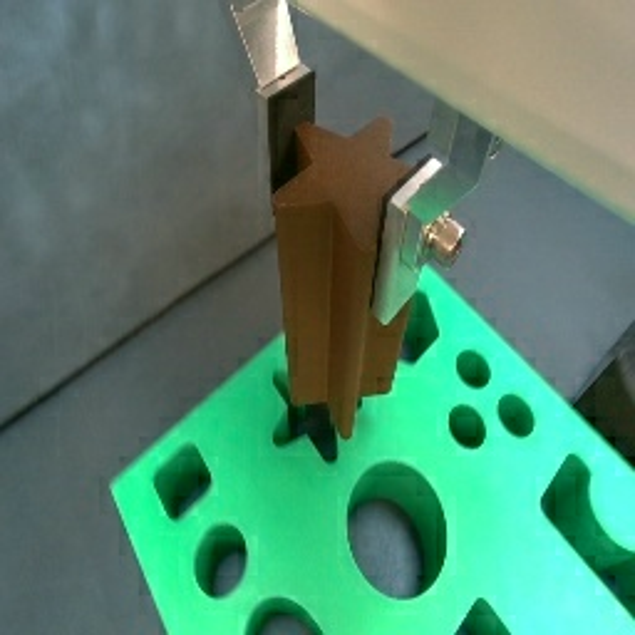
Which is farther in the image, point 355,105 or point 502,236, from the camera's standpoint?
point 355,105

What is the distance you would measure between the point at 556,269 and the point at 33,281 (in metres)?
0.424

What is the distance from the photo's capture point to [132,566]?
0.766 feet

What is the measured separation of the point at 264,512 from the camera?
0.203 meters

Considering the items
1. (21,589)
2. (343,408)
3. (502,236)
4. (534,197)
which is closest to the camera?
(343,408)

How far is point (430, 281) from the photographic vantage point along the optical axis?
0.899 feet

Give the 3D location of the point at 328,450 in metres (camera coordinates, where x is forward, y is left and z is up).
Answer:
(0.228, -0.011, -0.057)

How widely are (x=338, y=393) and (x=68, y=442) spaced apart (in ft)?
0.700

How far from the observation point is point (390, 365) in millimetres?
168

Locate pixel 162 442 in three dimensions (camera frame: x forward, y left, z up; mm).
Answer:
(219, 84, -52)

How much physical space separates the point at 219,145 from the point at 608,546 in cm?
33.2

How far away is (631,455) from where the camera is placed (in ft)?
0.767

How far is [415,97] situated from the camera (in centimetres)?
44.9

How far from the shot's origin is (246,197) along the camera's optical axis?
1.129ft

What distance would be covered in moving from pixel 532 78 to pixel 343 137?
7.9 centimetres

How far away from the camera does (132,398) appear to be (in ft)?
0.934

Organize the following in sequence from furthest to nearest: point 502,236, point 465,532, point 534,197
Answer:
point 534,197, point 502,236, point 465,532

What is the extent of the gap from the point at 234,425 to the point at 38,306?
0.167 meters

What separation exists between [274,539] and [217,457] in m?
0.047

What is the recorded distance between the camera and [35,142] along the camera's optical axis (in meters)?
0.265

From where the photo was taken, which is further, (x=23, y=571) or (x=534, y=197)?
(x=534, y=197)

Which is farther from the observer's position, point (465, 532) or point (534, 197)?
point (534, 197)

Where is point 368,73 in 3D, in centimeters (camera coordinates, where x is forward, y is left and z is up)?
(41.7, -6.3, 20.0)
